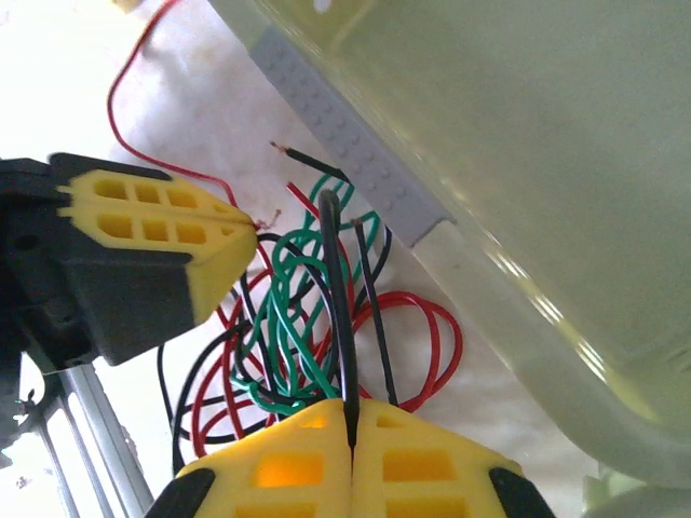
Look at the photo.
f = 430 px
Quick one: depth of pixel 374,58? 200 mm
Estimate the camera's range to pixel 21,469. 298 mm
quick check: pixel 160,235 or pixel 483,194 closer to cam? pixel 160,235
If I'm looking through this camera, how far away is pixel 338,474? 63 mm
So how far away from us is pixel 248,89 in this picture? 236 mm
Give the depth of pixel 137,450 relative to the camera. 249 mm
